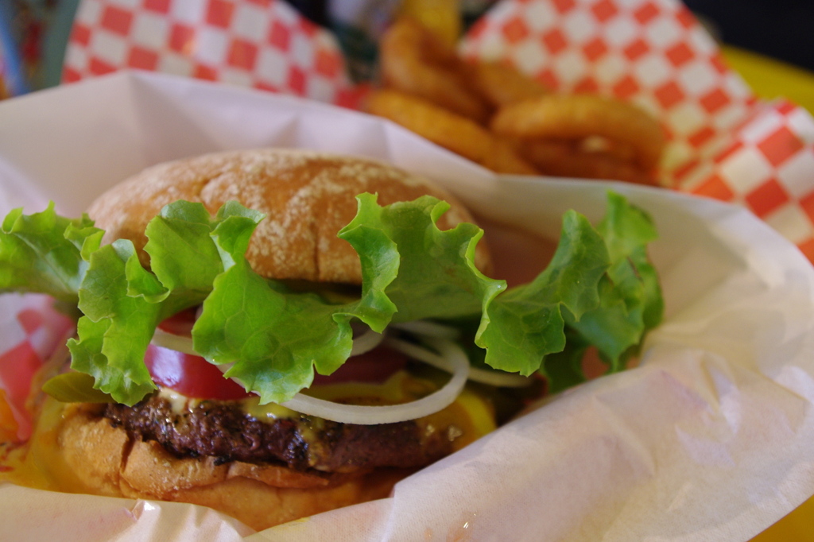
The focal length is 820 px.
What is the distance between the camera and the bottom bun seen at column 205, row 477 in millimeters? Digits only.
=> 220
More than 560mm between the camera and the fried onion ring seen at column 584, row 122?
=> no
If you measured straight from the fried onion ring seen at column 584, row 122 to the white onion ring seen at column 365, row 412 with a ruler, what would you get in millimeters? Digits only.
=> 186
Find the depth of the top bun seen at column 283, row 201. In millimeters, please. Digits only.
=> 233
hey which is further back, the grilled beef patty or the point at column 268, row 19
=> point at column 268, row 19
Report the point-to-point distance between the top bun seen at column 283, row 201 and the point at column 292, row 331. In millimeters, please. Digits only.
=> 44
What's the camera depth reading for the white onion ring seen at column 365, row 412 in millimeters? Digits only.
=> 225
